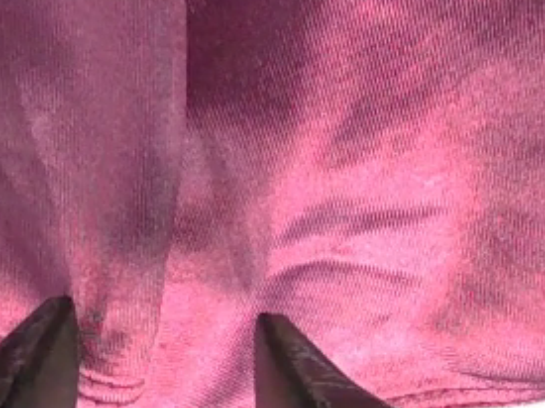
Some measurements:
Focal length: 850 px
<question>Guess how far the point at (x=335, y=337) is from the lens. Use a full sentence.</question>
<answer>Relative to the camera, the point at (x=335, y=337) sits at a depth of 16.8 centimetres.</answer>
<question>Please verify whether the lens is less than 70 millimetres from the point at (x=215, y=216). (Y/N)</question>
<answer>N.</answer>
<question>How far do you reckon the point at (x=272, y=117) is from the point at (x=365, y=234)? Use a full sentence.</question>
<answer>The estimated distance from the point at (x=365, y=234) to the point at (x=272, y=117) is 3.2 centimetres.</answer>
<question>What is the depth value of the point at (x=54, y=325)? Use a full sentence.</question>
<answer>The distance between the lens and the point at (x=54, y=325) is 13.2 centimetres.</answer>
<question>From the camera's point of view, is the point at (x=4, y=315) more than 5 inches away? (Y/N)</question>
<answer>Y.</answer>
